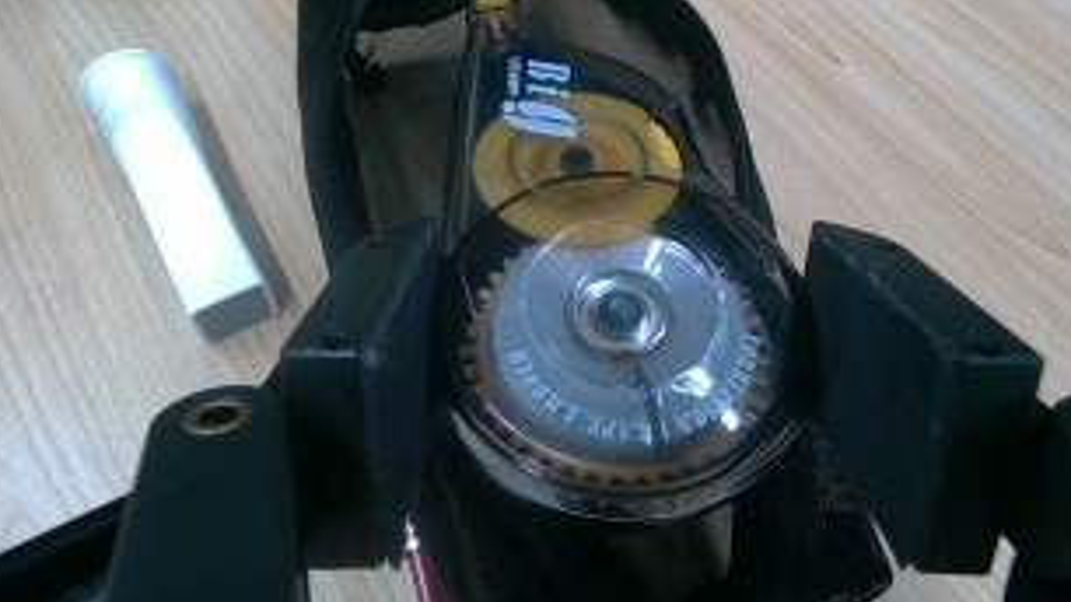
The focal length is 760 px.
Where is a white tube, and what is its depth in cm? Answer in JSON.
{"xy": [131, 89], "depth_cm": 21.1}
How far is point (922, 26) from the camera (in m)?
0.297
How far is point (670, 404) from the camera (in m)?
0.087
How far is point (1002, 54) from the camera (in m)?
0.291
